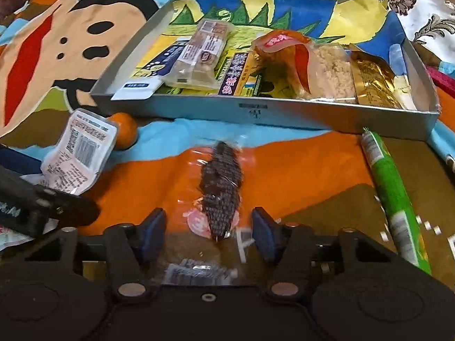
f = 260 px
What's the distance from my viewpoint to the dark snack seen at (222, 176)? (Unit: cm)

17.4 cm

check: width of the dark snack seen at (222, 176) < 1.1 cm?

no

